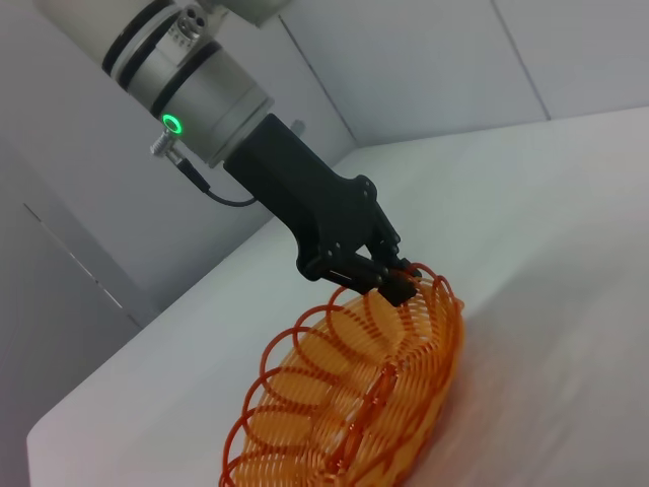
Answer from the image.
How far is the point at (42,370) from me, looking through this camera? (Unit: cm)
111.2 centimeters
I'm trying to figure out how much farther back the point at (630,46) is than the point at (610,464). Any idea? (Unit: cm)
20.8 centimeters
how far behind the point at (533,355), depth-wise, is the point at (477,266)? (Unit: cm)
11.4 centimeters
